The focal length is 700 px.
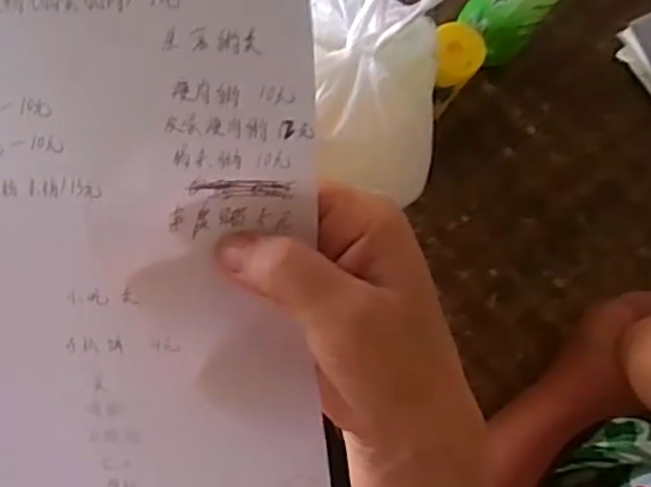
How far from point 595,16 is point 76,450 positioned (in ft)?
2.373

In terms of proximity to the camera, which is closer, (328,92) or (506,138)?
(328,92)

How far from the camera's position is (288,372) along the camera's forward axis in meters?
0.250

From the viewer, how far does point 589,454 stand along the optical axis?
2.694ft

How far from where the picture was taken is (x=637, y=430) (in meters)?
0.883

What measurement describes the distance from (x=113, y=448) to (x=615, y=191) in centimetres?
62.6

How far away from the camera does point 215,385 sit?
0.792 ft

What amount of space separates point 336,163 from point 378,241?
1.013ft

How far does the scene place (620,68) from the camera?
0.790 meters

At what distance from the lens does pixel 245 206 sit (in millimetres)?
235

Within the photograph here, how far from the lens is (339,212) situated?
0.239m

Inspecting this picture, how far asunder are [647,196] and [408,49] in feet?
1.128

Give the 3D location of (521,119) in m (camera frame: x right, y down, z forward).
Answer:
(0.179, -0.113, 0.752)

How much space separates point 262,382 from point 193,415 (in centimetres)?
2.8

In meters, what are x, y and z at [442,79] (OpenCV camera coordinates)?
(0.094, -0.137, 0.671)

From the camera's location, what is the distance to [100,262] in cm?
22.0

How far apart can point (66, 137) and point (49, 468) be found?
124mm

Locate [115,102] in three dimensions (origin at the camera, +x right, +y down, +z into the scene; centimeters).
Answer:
(-6.5, -4.3, 21.3)

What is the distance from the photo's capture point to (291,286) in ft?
0.719
